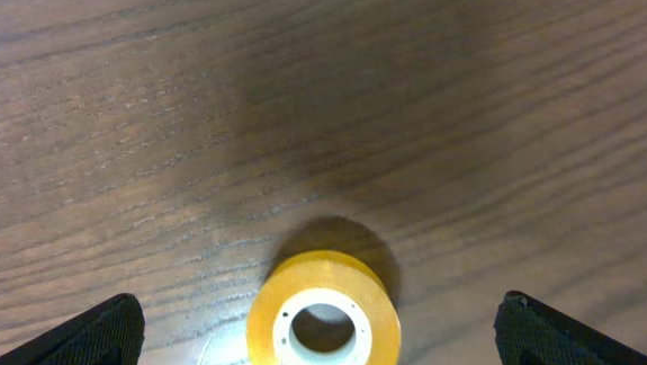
Could you estimate how far the surface at (357, 228) is from the camera in centimeters? Just the number.

14.5

Find the distance between the surface at (43, 175) and the camera. Use centimeters. Just the number.

14.9

what depth is the surface at (459, 85) at
Use centimeters. Just the number.

14.2

Depth of the surface at (228, 208) from the viewer in centimeters? Just the number.

14.6

The surface at (410, 130) — depth in centimeters? Just the number.

14.3

